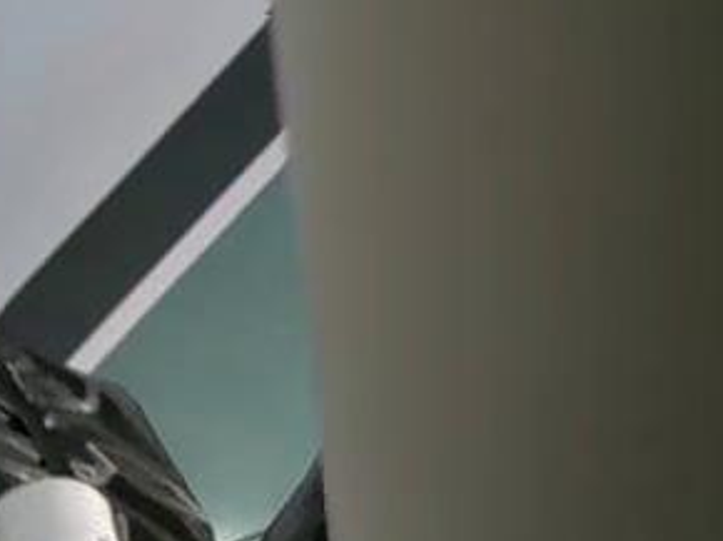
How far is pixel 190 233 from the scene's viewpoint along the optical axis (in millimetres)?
792

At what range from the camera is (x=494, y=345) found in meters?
0.049

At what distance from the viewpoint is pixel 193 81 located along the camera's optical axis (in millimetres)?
755

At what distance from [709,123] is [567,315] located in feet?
0.036

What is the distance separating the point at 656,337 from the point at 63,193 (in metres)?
0.754

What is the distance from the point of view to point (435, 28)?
0.046 m

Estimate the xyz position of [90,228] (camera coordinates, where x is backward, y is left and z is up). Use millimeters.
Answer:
(-772, 199, 30)

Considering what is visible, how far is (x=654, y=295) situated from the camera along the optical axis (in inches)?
1.77

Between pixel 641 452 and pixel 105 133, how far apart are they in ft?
2.412

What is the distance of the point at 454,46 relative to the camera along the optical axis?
4.6cm

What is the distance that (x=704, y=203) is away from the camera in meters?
0.043

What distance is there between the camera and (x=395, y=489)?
57mm

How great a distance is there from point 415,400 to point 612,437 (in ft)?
0.035

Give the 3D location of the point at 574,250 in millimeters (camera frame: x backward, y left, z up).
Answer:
(-46, -10, 1)

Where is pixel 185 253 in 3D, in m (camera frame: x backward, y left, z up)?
(-0.800, 0.135, 0.012)

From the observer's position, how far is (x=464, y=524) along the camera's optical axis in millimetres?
54
